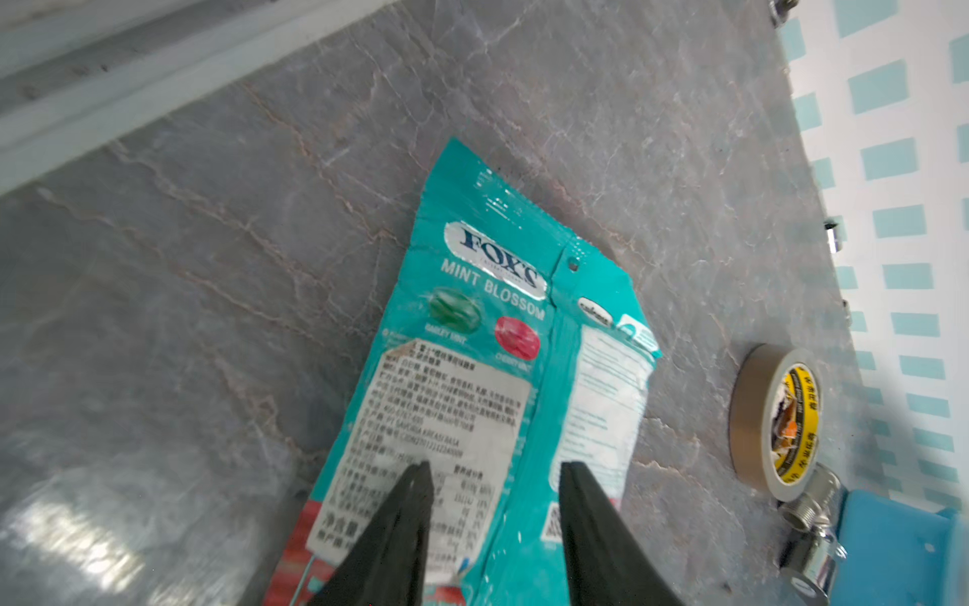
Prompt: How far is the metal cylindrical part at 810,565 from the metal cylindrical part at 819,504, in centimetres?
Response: 4.6

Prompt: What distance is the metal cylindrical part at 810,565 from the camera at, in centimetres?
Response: 26.7

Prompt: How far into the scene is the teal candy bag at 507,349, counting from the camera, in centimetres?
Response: 11.2

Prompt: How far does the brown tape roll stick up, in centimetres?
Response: 1.9

